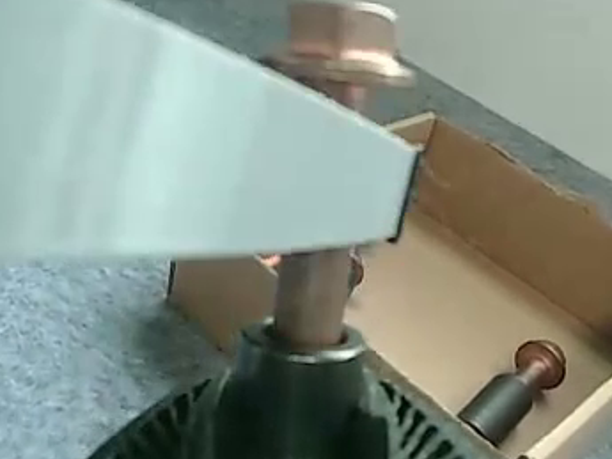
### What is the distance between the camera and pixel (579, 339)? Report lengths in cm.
Approximately 34.6 centimeters.

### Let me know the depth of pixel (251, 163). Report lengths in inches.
2.8 inches or so.

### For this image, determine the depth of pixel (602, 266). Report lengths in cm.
34.1 centimeters from the camera.

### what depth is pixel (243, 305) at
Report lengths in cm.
About 28.0 centimeters from the camera.

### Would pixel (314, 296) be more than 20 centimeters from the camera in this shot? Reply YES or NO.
NO

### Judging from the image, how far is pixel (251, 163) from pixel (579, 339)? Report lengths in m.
Around 0.307 meters.

